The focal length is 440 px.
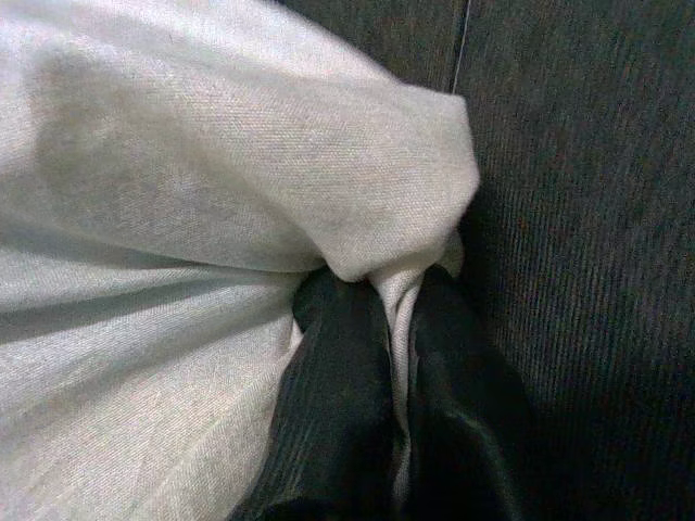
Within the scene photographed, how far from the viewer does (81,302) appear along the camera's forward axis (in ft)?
0.263

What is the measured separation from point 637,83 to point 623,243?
1.25 inches

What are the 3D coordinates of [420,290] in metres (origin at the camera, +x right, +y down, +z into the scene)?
(0.012, 0.005, 0.071)

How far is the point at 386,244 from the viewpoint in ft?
0.227

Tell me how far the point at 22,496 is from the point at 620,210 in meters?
0.118

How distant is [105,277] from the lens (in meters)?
0.078

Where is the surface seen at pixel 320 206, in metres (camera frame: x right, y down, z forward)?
(-0.004, -0.008, 0.067)

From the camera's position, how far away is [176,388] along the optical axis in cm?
8.1

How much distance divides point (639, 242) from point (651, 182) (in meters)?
0.011

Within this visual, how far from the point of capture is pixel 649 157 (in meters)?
0.081

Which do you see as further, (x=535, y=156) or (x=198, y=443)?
(x=535, y=156)

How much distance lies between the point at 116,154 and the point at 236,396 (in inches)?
1.80

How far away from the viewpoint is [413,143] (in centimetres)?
6.7

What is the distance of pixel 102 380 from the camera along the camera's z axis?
79 millimetres

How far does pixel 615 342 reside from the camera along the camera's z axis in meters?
0.079

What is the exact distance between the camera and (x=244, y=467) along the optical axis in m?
0.068

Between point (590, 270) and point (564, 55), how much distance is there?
0.149ft

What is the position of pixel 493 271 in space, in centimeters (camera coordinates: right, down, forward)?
(3.1, 0.3, 9.4)

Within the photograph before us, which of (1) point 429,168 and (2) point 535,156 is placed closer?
(1) point 429,168

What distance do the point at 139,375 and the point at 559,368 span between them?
0.258 feet
